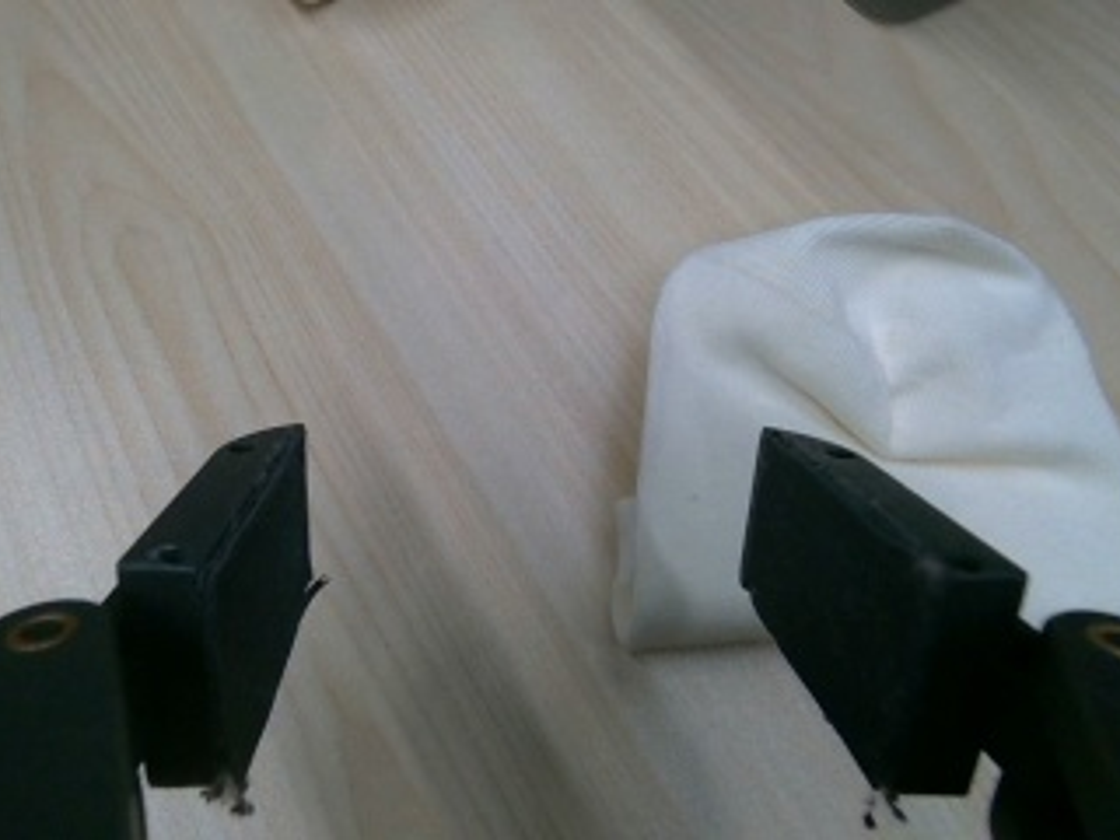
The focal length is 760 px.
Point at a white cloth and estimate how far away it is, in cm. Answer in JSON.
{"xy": [866, 330], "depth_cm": 13.6}
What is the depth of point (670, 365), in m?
0.132
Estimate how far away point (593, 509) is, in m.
0.140
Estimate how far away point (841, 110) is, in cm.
17.8
